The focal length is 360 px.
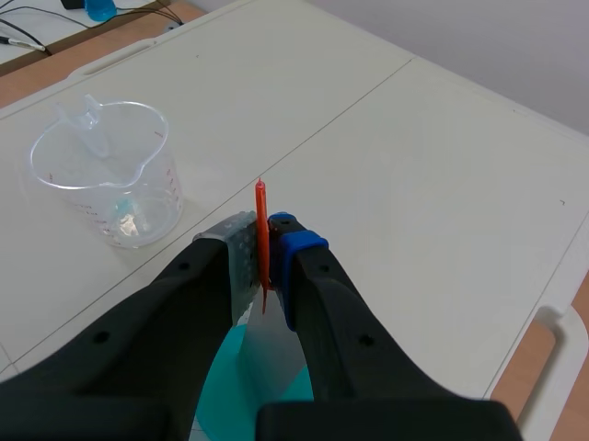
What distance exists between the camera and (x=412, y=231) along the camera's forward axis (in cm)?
31.5

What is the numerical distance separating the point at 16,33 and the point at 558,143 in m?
1.077

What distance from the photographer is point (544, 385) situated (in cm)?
26.1

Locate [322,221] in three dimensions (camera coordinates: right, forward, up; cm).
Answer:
(2.0, 31.8, -0.3)

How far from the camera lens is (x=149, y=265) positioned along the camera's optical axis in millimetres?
289

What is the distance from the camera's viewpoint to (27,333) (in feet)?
0.839

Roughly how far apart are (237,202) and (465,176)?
0.726 ft

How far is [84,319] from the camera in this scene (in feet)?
0.862

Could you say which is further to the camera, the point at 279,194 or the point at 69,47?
the point at 69,47

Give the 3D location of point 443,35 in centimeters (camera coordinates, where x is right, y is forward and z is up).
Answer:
(22.3, 55.6, 28.6)

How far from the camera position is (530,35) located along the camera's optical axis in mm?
478

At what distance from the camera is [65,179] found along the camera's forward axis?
0.871ft

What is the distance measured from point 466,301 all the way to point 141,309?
26.9 cm

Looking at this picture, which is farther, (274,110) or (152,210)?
(274,110)

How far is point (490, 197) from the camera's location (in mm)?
339

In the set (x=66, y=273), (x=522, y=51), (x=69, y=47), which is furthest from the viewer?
(x=69, y=47)

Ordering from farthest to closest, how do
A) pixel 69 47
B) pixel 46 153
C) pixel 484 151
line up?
pixel 69 47, pixel 484 151, pixel 46 153

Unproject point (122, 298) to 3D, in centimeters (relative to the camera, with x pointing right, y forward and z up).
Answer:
(-13.6, 27.3, -6.1)

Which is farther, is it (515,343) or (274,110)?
(274,110)

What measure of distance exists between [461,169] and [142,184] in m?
0.292

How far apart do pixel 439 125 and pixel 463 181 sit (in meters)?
0.079

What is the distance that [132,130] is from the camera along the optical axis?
0.292 meters

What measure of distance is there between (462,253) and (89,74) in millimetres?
469
